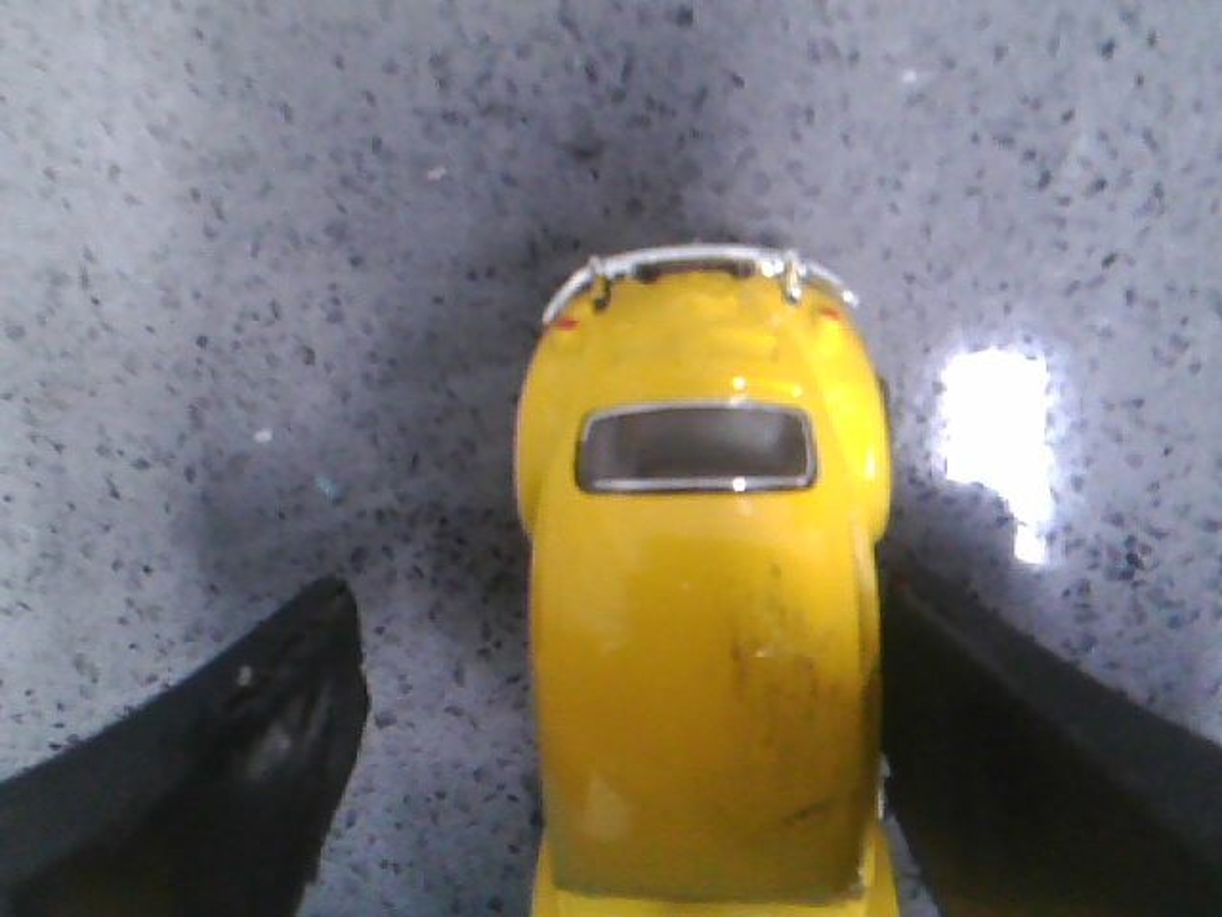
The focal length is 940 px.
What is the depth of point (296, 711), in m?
0.09
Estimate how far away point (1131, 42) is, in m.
0.11
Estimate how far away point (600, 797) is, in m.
0.09
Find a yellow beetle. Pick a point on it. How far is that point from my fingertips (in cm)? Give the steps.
Where the fingertips would meet: pixel (608, 688), depth: about 11.6 cm
Yellow beetle: pixel (701, 457), depth: about 8.9 cm
Forward = object depth - fingertip depth = 8.9 - 11.6 = -2.7 cm
Right of the fingertips: about 0.9 cm
Down from the fingertips: about -3.0 cm
Total distance = sqrt(forward^2 + right^2 + down^2) = sqrt((-2.7)^2 + 0.9^2 + (-3.0)^2) = 4.1 cm
